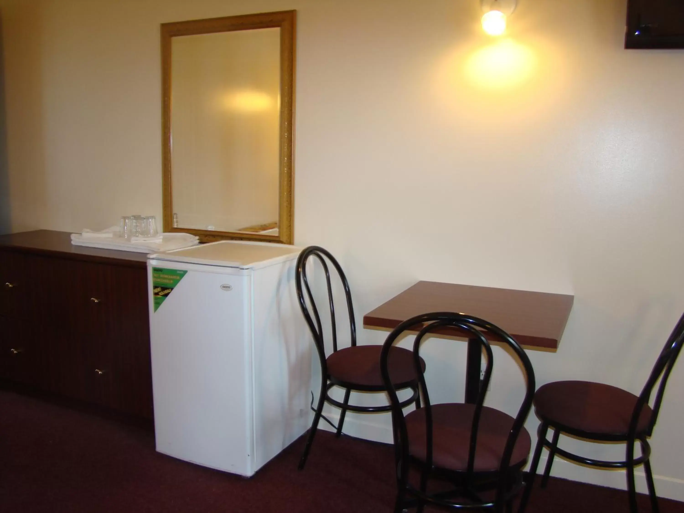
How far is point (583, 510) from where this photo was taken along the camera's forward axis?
2021mm

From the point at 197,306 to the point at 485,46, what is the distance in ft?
4.97

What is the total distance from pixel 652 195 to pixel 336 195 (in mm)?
1248

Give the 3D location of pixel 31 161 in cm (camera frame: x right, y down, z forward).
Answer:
(-186, -57, 329)

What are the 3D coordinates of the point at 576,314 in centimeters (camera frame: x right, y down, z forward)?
(91, 23, 213)

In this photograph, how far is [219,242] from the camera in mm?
2643

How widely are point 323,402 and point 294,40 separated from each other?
5.17ft

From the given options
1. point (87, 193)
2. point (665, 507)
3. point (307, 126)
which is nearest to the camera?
point (665, 507)

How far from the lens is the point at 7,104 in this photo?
10.9 feet

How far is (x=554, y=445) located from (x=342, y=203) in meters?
1.29

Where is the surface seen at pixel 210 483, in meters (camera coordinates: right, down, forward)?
(-0.52, 0.89, 2.16)

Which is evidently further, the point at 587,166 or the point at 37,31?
the point at 37,31

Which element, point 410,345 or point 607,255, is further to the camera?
point 410,345

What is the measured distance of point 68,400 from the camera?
2.82 meters

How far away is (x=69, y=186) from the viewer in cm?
320

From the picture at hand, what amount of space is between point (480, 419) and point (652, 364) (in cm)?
82

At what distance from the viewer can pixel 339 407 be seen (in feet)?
6.95

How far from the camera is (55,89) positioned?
10.4 feet

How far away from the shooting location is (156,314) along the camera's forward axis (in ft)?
7.41

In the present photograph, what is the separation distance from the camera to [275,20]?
2.46 meters

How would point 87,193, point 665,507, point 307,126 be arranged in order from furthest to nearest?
point 87,193 > point 307,126 > point 665,507

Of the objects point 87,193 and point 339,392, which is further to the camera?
point 87,193

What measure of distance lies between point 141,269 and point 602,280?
1.88 m
